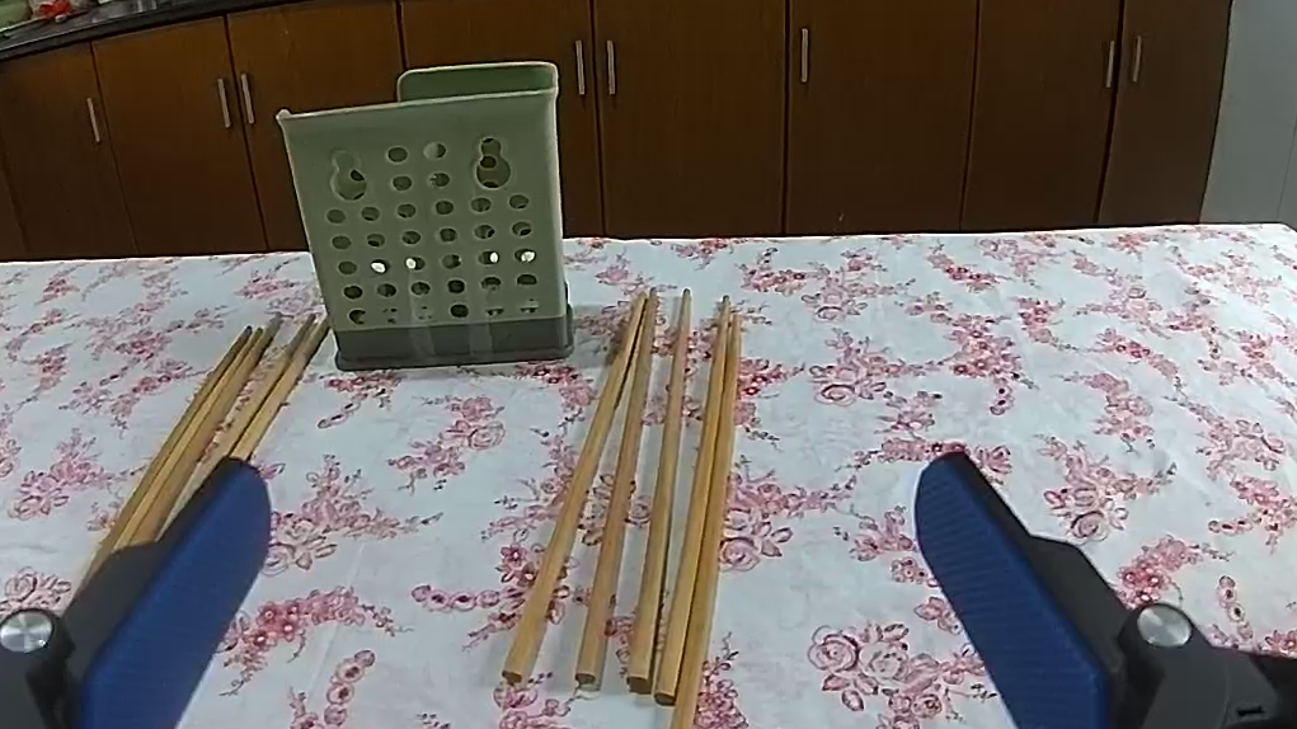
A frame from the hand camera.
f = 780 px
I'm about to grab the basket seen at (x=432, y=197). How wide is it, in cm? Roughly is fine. about 13 cm
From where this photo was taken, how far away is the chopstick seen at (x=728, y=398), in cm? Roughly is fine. about 36 cm
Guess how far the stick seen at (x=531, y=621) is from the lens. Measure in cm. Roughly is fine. about 25 cm
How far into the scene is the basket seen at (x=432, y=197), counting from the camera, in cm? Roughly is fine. about 37 cm
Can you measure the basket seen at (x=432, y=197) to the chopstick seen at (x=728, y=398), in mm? about 169 mm
